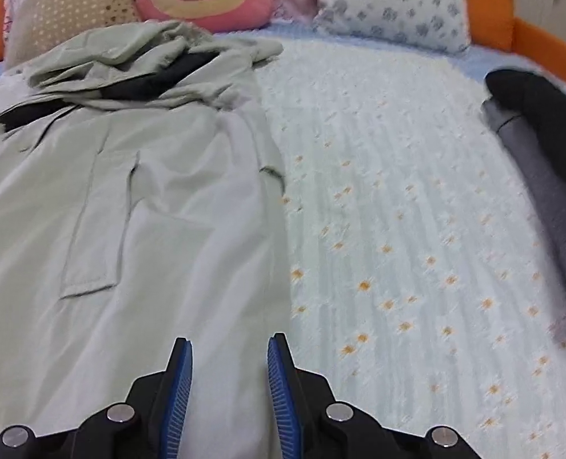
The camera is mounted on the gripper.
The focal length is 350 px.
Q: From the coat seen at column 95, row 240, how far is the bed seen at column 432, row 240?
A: 0.228 metres
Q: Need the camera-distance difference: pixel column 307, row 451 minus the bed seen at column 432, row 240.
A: -0.163 metres
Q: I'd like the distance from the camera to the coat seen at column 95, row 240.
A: 0.209 metres
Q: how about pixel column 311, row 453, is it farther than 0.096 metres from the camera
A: No
